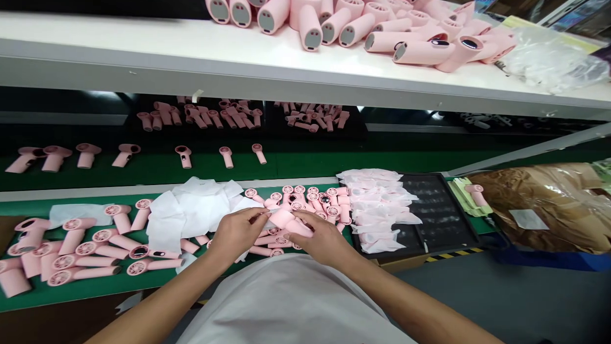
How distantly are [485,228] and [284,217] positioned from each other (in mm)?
1042

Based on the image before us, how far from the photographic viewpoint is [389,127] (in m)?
0.962

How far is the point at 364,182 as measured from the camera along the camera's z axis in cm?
65.8

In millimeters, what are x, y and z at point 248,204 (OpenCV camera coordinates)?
(-186, 141, 495)

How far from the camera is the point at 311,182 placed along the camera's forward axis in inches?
25.83

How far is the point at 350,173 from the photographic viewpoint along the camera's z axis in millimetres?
681

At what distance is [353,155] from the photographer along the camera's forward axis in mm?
770

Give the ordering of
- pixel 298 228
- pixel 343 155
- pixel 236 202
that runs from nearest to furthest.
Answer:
pixel 298 228 < pixel 236 202 < pixel 343 155

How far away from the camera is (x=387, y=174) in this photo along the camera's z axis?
709 mm

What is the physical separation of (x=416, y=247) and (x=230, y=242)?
0.718 m

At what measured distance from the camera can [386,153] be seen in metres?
0.817

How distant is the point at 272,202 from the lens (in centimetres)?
52.5

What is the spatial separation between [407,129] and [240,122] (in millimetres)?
967

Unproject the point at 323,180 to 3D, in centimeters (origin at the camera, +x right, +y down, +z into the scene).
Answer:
(7.7, 4.8, 68.5)

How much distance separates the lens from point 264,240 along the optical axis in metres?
0.504

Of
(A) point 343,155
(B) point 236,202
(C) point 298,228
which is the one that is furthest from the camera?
(A) point 343,155

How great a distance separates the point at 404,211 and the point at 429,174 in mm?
356

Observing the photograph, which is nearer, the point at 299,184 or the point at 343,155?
the point at 299,184

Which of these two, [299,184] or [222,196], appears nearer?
[222,196]

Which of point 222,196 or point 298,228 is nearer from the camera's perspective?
point 298,228

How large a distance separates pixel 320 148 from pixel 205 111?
0.564 m

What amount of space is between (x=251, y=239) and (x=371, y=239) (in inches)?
18.54

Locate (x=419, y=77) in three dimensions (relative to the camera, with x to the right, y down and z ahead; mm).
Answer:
(170, -187, 234)
